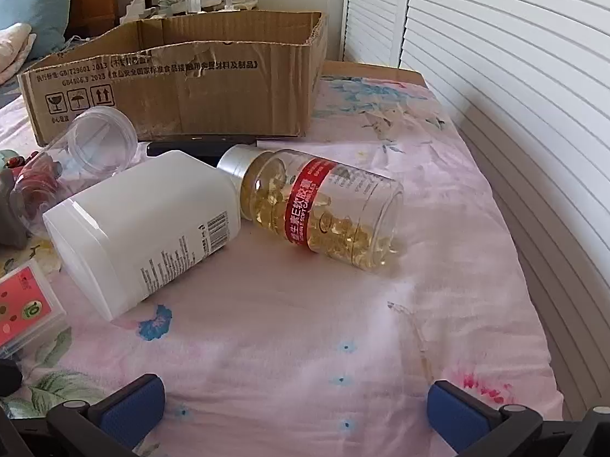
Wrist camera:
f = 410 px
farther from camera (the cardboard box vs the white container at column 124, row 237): the cardboard box
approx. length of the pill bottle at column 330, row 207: 8.9 centimetres
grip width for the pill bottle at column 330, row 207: 4.4 centimetres
